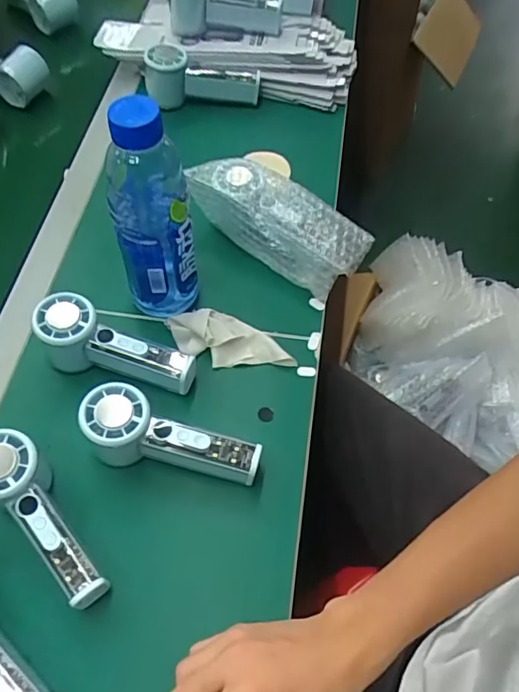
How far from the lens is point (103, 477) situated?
451 millimetres

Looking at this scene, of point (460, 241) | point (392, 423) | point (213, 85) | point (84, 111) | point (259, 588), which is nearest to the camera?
point (259, 588)

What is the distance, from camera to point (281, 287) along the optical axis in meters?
0.58

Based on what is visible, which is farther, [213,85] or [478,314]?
[478,314]

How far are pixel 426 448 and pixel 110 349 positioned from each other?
36.4 centimetres

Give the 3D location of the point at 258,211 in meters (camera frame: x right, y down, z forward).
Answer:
(-0.002, -0.138, 0.569)

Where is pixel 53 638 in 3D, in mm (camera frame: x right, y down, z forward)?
(-160, 228, 383)

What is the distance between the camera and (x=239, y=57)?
753mm

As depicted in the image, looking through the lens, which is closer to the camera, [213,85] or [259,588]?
[259,588]

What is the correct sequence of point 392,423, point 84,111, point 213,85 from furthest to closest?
point 84,111 > point 213,85 > point 392,423

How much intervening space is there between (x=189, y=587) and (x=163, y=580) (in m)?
0.02

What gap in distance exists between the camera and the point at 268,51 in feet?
2.42

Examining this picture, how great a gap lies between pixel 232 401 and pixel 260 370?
0.143ft

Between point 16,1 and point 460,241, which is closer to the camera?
point 16,1

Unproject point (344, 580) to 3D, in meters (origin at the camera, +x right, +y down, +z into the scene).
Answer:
(0.109, 0.300, 0.658)

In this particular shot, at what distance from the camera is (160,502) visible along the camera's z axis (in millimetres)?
445

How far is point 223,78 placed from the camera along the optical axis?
0.73m

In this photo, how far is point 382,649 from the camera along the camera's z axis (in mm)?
340

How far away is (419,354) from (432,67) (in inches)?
43.38

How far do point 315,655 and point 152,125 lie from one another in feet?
1.27

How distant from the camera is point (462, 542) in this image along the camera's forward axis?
14.25 inches

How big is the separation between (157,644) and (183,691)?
8.9 centimetres

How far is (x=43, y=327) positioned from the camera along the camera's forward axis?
1.562 feet
